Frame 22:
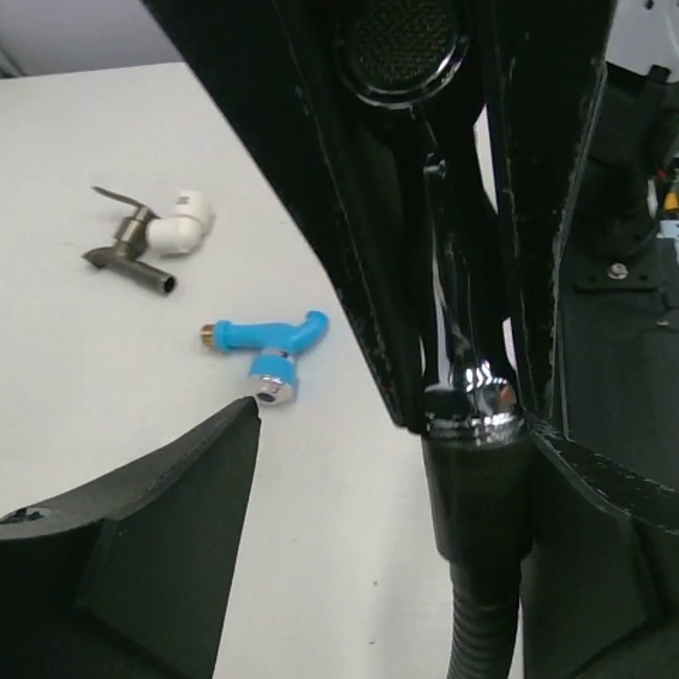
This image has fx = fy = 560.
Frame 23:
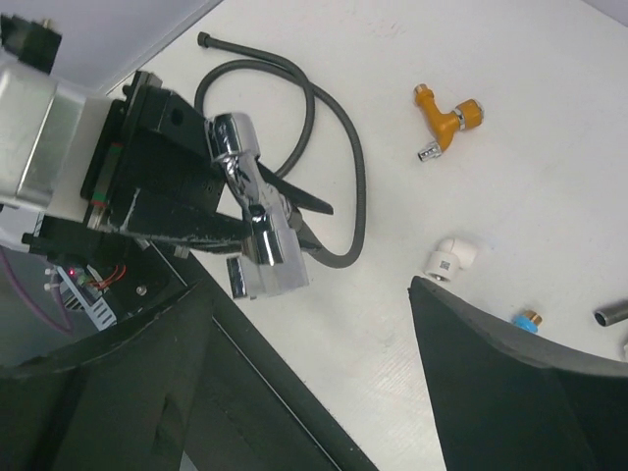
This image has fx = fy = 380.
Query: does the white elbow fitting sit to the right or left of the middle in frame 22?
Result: Left
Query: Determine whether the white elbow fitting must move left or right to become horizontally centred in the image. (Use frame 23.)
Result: Left
